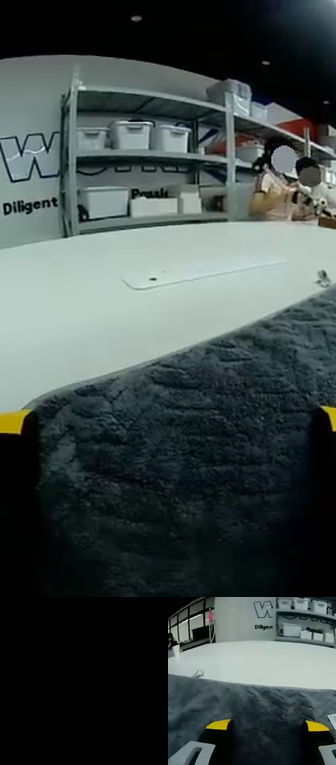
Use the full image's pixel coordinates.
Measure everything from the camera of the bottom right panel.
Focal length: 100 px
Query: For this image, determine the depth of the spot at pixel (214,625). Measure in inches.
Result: approx. 91 inches
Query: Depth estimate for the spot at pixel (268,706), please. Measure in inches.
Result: approx. 6 inches
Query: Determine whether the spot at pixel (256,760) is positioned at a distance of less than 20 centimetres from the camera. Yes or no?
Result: yes
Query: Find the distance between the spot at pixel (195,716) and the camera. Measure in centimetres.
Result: approx. 14 centimetres
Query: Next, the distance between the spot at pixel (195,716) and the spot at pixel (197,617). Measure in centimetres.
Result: approx. 449 centimetres
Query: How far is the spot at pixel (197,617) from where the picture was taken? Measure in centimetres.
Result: approx. 312 centimetres
